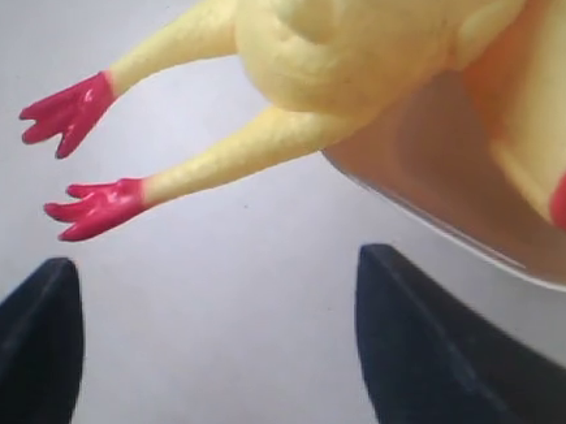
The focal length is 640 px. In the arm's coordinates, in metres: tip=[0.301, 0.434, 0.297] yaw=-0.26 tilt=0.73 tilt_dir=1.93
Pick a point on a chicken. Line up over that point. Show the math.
Chicken: at (370, 24)
Going straight down, the gripper lands at: (437, 282)
Error right in the picture ≈ 0.008 m, after correcting for the viewing angle (in raw pixels, the point is left of the landing spot)
Error up in the picture ≈ 0.093 m
Picture right, in the arm's axes = (cos(yaw), sin(yaw)) = (cos(-0.26), sin(-0.26)) = (0.966, -0.257)
Picture up, in the arm's axes = (-sin(yaw), cos(yaw)) = (0.257, 0.966)
Move = error right × picture right + error up × picture up = 0.008 × (0.966, -0.257) + 0.093 × (0.257, 0.966) = (0.032, 0.088) m
Target = tip + move = (0.301, 0.434) + (0.032, 0.088) = (0.333, 0.522) m
Length of the move = √(0.032² + 0.088²) = 0.094 m
Lined up already (within 0.02 m)? 0.094 ≥ 0.02, so no
